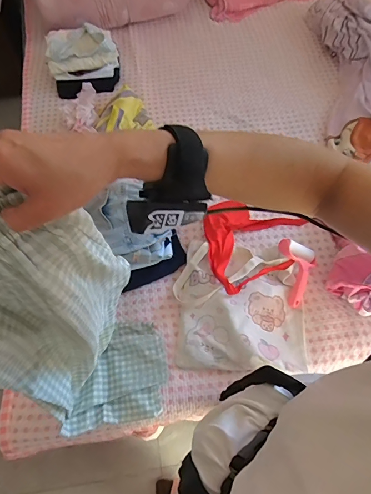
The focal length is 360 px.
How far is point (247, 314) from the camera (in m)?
0.907
